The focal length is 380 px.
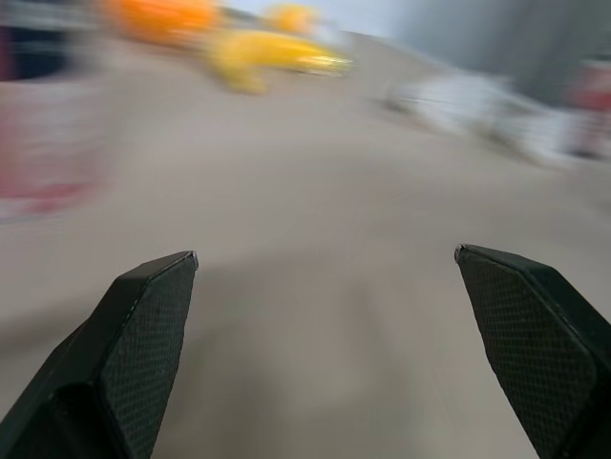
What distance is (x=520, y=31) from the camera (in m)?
0.863

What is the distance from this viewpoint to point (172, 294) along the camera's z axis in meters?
0.085

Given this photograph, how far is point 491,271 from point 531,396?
27 mm

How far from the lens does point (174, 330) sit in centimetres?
8.6

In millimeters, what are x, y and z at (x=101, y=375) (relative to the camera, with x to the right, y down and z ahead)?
(-31, 22, 57)

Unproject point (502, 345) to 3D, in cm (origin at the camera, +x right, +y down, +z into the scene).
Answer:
(4.2, 2.5, 8.1)

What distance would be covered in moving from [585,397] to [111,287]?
3.34 inches

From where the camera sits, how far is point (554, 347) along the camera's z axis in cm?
6.5

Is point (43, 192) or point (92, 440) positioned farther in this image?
point (43, 192)

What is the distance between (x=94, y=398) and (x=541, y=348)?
7.6 cm

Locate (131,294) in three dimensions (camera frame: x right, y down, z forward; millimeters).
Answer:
(-33, 12, 70)

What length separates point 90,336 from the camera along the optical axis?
6.2 centimetres

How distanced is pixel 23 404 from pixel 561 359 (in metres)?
0.085

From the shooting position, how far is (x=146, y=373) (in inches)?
2.76

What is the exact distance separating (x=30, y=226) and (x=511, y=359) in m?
0.162

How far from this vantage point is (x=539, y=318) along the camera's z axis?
2.68 inches

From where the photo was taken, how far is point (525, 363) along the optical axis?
0.238ft

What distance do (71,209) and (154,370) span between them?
0.107 m

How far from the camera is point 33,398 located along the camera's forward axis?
0.178ft
